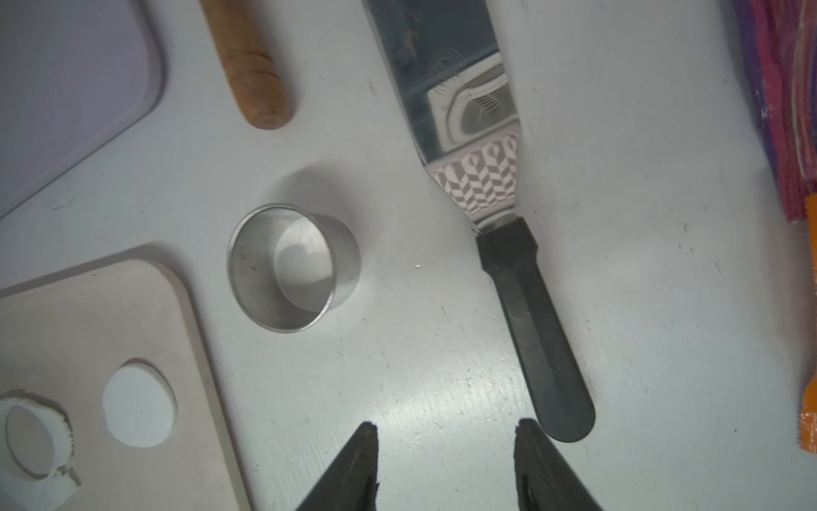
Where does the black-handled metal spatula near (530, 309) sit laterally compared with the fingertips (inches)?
Close to 2.1 in right.
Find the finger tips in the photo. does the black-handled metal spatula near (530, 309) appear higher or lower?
The black-handled metal spatula near (530, 309) is higher in the photo.
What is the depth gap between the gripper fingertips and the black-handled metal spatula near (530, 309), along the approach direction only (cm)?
6.6 cm.
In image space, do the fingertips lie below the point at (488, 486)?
No.
